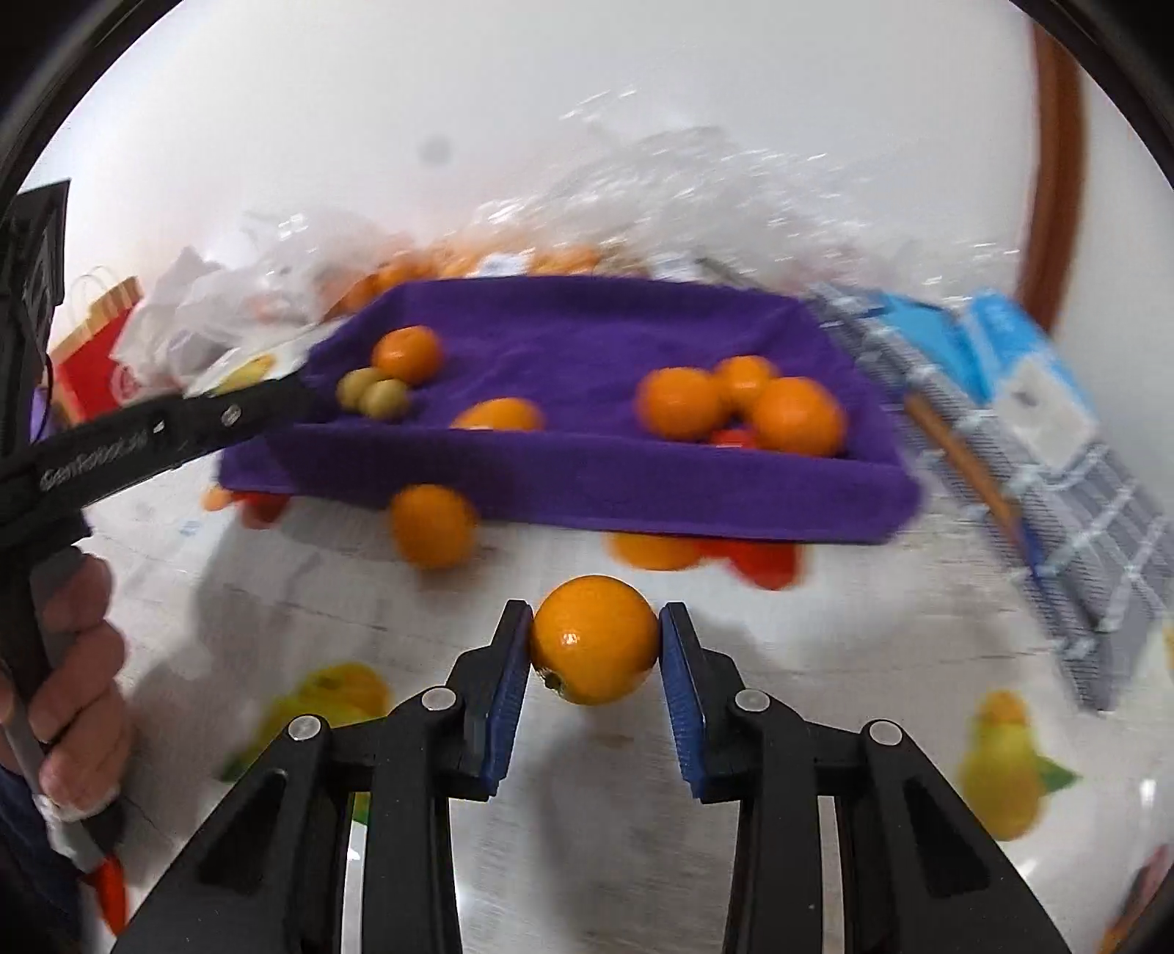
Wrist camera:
Operator: For reaching the purple cloth-lined tray at (572,346), does the orange at (593,634) go up or down in the picture?
Robot: up
Operator: Does the width of the orange at (593,634) exceed 2cm? (yes/no)
Robot: yes
